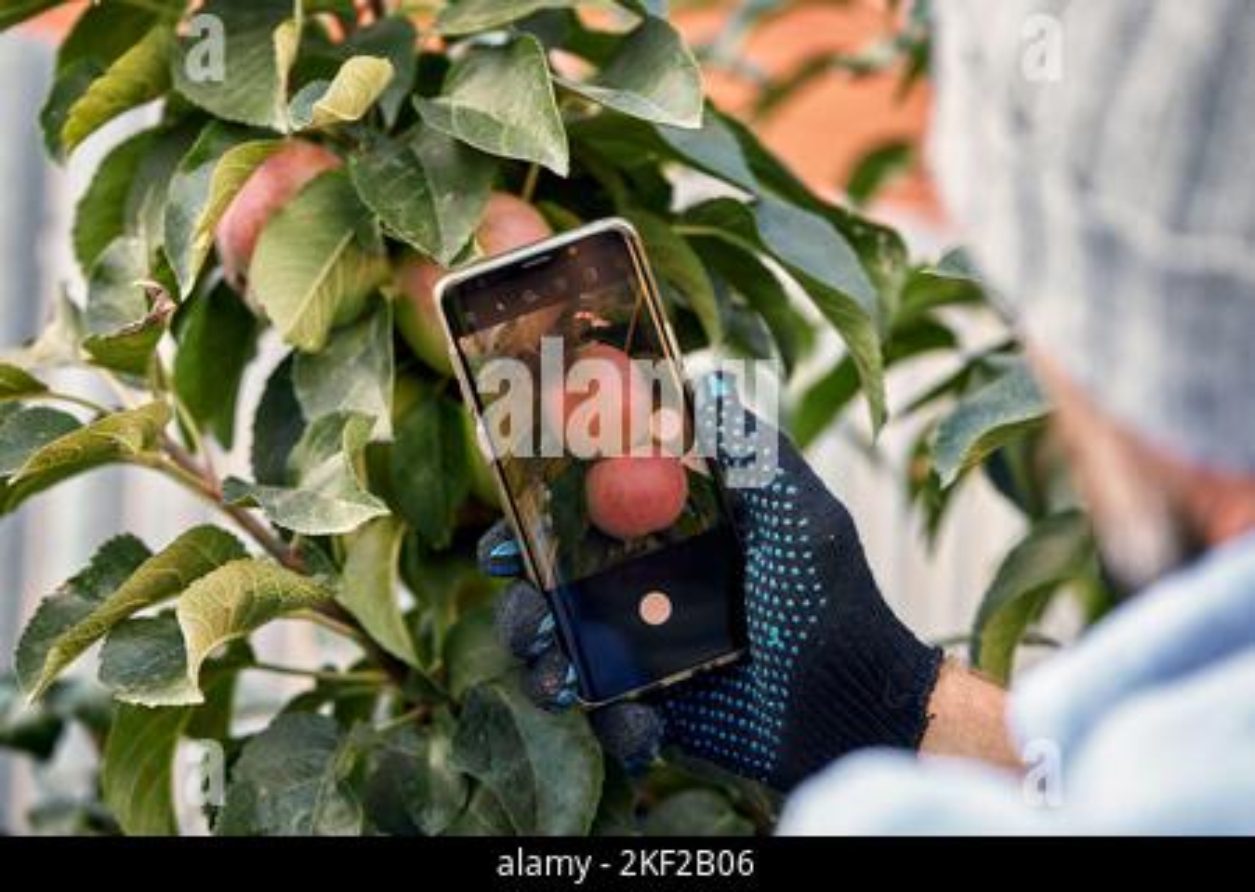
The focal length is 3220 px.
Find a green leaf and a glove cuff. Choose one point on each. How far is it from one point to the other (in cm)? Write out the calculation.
Green leaf: pixel (810, 274), depth: about 115.7 cm
Glove cuff: pixel (857, 701), depth: about 107.8 cm
Offset in the image plane: about 14.8 cm
Depth offset = 115.7 - 107.8 = 7.9 cm
Straight-line distance = sqrt(offset in the image plane^2 + depth offset^2) = sqrt(14.8^2 + 7.9^2) = 16.8 cm
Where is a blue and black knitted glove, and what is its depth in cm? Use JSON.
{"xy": [793, 642], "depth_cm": 107.6}
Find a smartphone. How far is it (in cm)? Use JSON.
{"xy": [598, 455], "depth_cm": 106.2}
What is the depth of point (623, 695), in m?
1.089
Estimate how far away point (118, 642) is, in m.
1.084
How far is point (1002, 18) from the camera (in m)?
0.725
